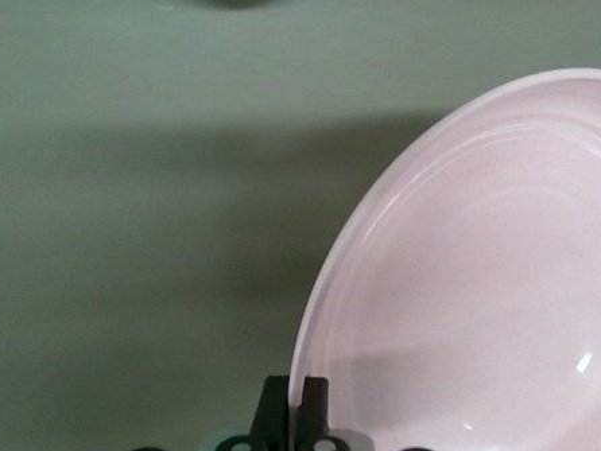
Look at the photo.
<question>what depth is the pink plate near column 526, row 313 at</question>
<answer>Estimated at 180 mm.</answer>
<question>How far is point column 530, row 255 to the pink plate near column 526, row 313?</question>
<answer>Roughly 22 mm in a straight line.</answer>
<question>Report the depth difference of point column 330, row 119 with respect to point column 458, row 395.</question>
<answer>Point column 330, row 119 is 143 mm farther back.</answer>
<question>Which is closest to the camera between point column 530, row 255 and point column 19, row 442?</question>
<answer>Point column 530, row 255 is closer.</answer>
